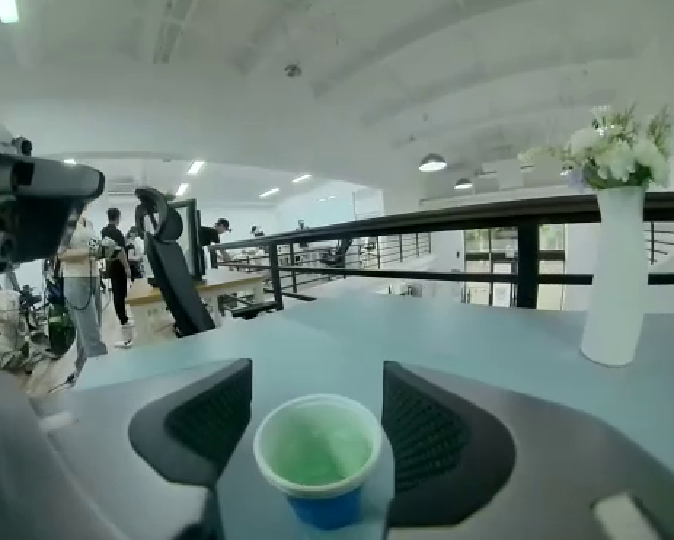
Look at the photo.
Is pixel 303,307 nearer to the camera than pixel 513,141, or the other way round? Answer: pixel 303,307
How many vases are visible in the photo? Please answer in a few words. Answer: One vase
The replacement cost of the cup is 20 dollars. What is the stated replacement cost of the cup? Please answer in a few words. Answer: 20 dollars
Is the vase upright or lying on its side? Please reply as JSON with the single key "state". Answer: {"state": "upright"}
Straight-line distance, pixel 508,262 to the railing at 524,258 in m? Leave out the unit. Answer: 7.70
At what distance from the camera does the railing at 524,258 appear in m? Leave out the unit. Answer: 0.59
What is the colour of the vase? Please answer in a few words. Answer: White
